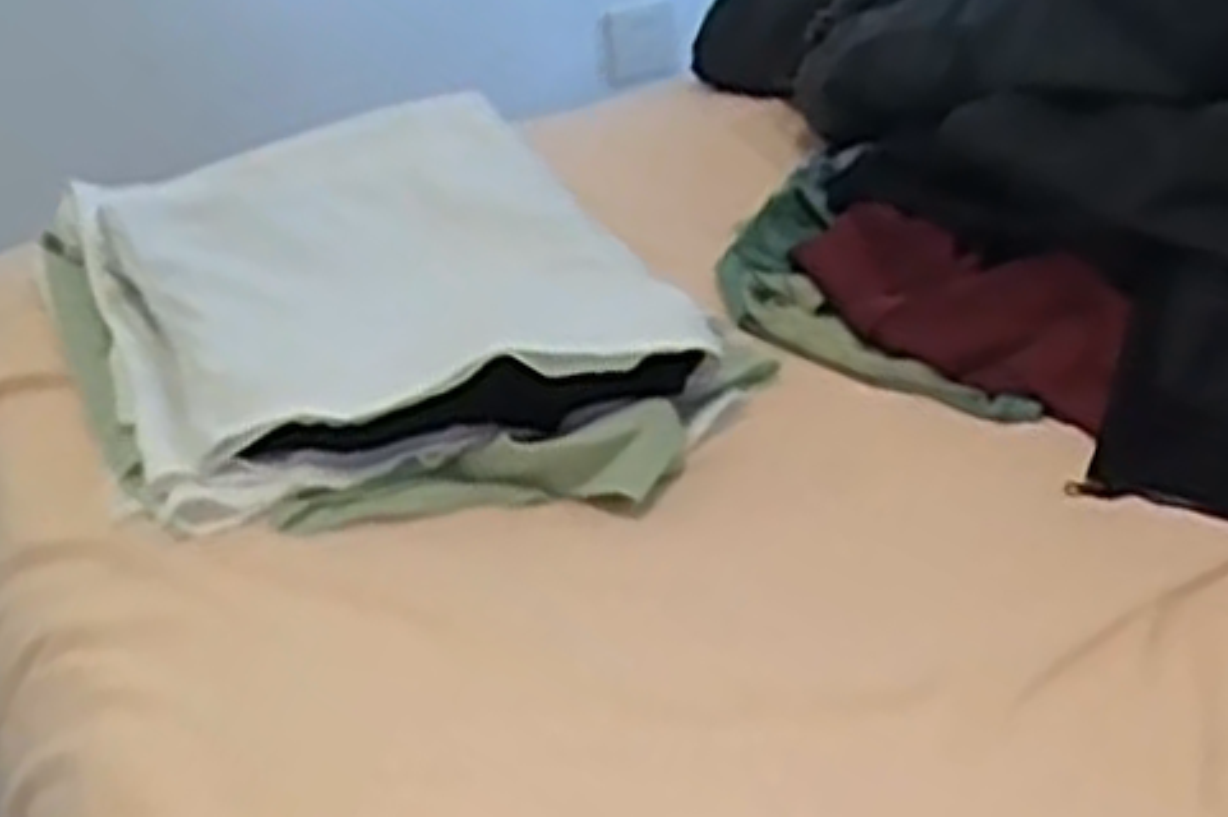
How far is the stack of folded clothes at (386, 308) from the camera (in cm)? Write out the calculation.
Edge pixels: (140, 472), (701, 308)
Actual size ≈ 35.8 cm
Size in the image = √((701 - 140)² + (472 - 308)²) = 584 px
Focal length ≈ 1720 px
Distance = focal length · actual size / size in the image = 1720 · 35.8 / 584 = 105.4 cm
